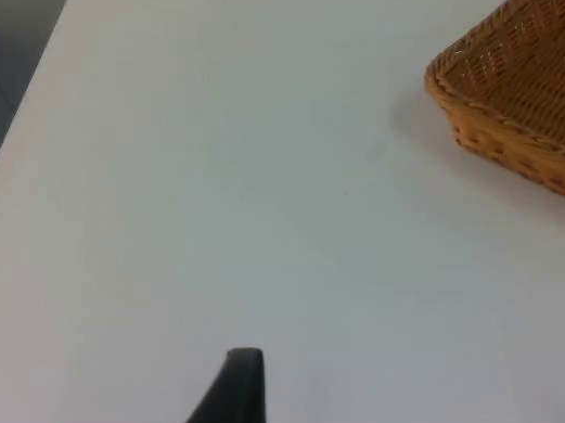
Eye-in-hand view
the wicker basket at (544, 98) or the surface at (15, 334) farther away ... the wicker basket at (544, 98)
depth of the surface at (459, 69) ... 52cm
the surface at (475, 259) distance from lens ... 47cm
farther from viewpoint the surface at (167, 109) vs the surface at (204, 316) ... the surface at (167, 109)
